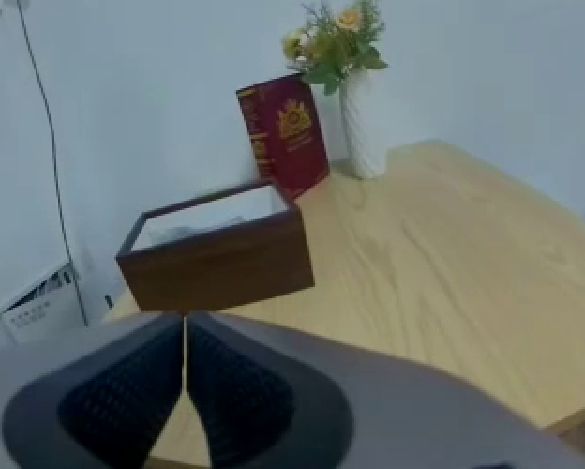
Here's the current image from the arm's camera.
> distance from camera to the box at 216,250? No need to be exact. Reply in plain English.
I'd estimate 28 cm.
> Could you figure out which of pixel 164,75 and pixel 359,32 is farther away? Reply in plain English.
Pixel 164,75 is more distant.
> Estimate the camera's range to pixel 160,306. No need to be exact. Reply in plain English.
30 cm or so.
